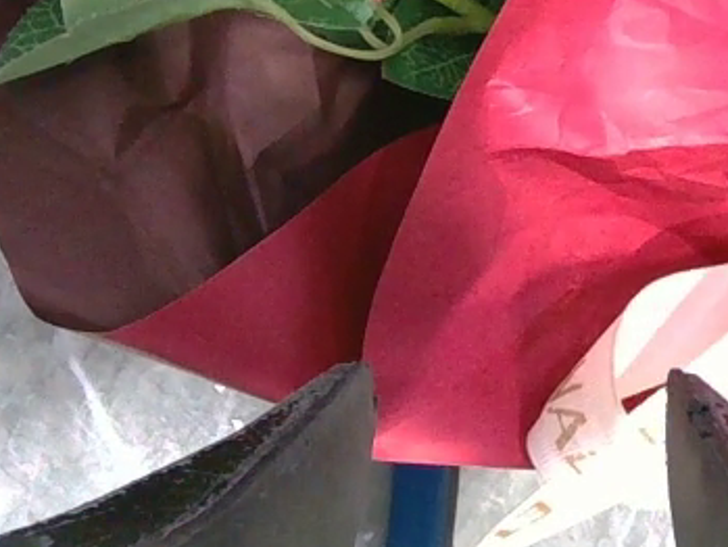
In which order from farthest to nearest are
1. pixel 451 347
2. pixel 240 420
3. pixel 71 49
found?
pixel 240 420 → pixel 451 347 → pixel 71 49

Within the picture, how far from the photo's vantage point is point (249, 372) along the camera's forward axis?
174 millimetres

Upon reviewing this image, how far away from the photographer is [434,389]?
17.9 cm

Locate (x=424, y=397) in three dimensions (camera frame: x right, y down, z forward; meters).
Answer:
(0.012, 0.024, 0.178)

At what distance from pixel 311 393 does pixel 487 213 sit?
0.189 feet

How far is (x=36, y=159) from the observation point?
0.570ft

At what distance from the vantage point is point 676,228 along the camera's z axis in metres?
0.190

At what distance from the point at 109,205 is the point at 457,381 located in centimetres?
7.3

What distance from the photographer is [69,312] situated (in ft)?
0.563

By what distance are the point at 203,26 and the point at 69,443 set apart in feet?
0.280

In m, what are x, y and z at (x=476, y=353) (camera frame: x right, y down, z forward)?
(0.023, 0.016, 0.180)

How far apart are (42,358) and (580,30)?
0.389ft

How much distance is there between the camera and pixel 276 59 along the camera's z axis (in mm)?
194

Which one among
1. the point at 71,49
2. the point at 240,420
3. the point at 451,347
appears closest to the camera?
the point at 71,49

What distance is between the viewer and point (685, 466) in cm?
11.8

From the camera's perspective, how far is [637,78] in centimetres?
16.9

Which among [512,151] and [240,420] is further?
[240,420]

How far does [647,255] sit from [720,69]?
0.043 m

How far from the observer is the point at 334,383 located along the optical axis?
0.135 metres

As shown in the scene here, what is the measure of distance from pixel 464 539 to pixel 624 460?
67mm

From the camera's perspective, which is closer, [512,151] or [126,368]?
[512,151]

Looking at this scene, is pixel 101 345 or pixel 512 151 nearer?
pixel 512 151

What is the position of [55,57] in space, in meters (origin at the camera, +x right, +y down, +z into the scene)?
(-0.047, -0.034, 0.155)
